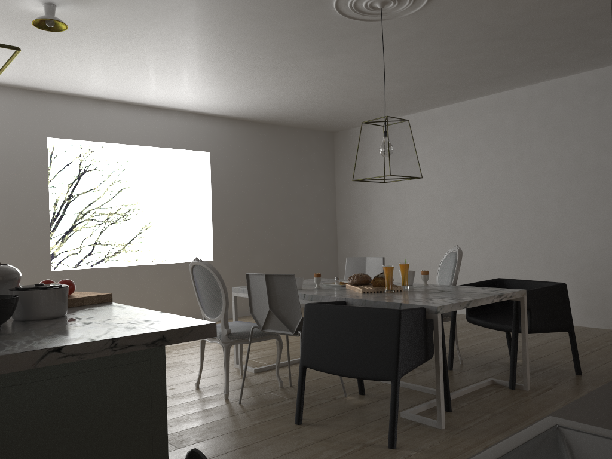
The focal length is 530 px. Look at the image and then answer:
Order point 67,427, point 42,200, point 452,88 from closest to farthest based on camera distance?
point 67,427 → point 42,200 → point 452,88

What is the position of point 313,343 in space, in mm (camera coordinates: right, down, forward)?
(37, 571, 2658)

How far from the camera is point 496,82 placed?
5166 mm

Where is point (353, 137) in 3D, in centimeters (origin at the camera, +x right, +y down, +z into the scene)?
(64, -125, 718)

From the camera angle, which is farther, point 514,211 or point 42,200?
point 514,211

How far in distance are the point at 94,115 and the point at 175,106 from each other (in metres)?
0.83

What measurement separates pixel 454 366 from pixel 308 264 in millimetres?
3587

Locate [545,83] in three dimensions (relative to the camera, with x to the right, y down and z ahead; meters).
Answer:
(2.35, -1.43, 5.20)

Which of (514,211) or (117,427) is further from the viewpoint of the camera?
(514,211)

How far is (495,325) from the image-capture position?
3429 mm

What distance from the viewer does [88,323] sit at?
1410mm

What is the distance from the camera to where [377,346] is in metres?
2.43

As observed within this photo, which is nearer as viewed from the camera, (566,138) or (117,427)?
(117,427)

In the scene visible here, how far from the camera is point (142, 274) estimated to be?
5567 mm

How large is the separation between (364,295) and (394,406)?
2.75 ft

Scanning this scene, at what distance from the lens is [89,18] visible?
3.39m

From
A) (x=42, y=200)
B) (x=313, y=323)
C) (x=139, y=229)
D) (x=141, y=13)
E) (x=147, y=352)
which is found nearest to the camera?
(x=147, y=352)

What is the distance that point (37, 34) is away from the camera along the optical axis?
362 centimetres

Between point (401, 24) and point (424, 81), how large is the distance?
1.48 meters

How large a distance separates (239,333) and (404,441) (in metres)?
1.19

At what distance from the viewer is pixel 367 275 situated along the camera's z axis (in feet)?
11.1

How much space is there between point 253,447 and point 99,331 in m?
1.33

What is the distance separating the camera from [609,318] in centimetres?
480
